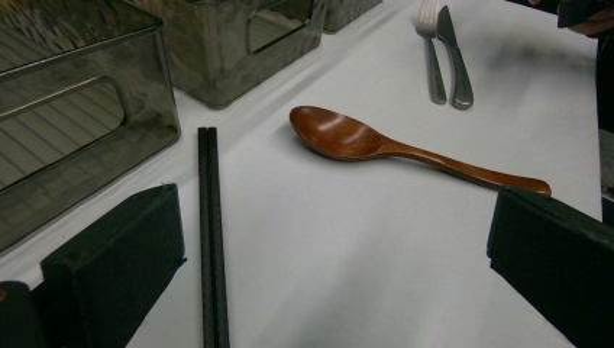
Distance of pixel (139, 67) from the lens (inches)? 6.3 in
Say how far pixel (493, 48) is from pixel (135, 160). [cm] 38.7 cm
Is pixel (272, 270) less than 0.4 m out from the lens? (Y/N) Y
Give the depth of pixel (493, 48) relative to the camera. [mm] 361 mm
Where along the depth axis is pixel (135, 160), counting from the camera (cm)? 18.8 cm
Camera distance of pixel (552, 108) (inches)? 11.5 in
